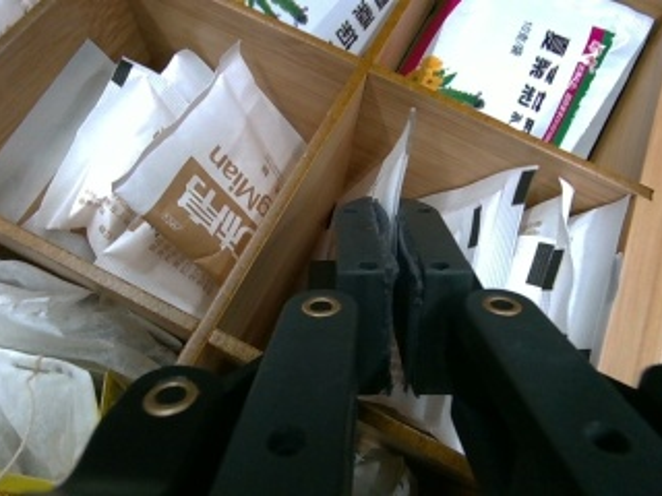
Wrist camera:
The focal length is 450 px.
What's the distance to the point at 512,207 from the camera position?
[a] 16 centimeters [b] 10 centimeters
b
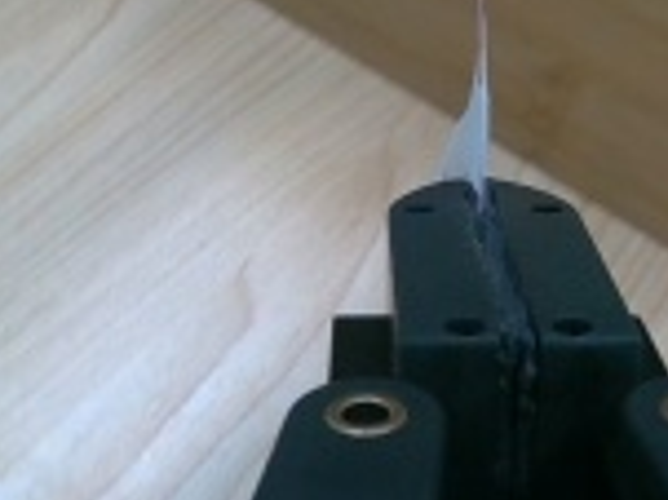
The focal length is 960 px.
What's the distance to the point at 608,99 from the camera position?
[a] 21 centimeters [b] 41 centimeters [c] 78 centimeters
a
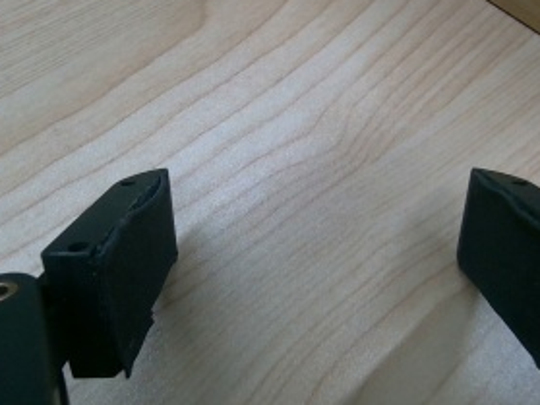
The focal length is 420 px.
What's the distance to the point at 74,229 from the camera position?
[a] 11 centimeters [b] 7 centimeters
b
